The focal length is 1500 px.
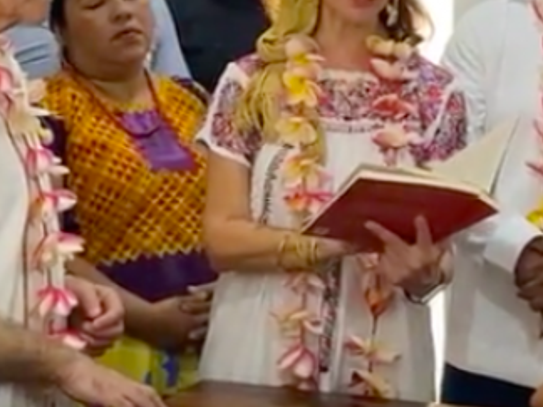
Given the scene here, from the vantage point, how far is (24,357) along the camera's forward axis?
1.78 meters

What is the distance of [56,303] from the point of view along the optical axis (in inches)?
75.4

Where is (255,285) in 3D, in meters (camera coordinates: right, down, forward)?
(-0.02, 0.12, 2.25)

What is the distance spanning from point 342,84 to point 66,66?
51 cm

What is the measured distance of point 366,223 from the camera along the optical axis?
2019 mm

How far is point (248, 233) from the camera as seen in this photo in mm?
2173

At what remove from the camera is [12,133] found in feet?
6.21

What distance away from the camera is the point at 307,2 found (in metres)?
2.31

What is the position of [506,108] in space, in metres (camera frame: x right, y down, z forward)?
(0.41, -0.17, 2.60)

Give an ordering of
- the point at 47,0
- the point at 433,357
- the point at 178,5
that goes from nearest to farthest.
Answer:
the point at 47,0 → the point at 433,357 → the point at 178,5

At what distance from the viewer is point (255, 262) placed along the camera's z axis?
2165 mm

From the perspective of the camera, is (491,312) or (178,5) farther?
(178,5)

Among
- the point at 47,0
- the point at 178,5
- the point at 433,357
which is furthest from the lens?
the point at 178,5

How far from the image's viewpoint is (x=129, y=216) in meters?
2.40

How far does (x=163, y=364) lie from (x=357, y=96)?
1.74 feet

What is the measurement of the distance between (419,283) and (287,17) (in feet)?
1.61

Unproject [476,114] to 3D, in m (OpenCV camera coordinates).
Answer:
(0.36, -0.15, 2.60)

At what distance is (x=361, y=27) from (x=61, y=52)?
0.54m

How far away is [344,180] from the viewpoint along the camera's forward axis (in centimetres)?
222

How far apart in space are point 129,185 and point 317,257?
0.40 meters

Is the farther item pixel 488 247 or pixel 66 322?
pixel 488 247

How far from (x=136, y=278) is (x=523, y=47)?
795 millimetres

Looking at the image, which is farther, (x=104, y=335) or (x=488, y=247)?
(x=488, y=247)
